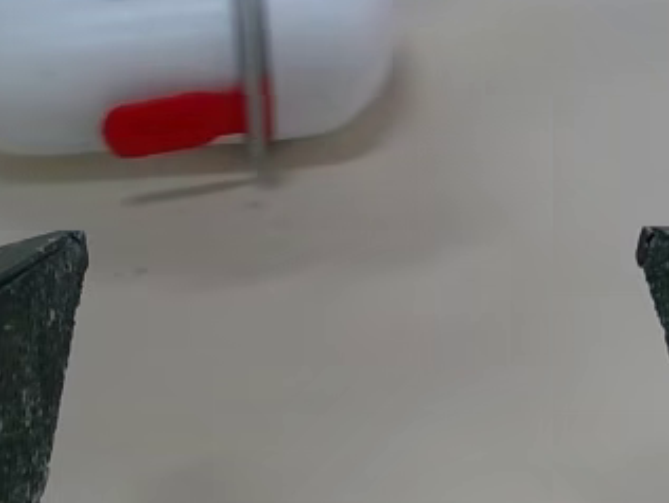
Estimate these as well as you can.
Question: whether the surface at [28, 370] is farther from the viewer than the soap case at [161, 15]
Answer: no

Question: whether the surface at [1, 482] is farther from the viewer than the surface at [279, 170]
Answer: no

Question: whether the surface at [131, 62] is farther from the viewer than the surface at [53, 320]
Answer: yes

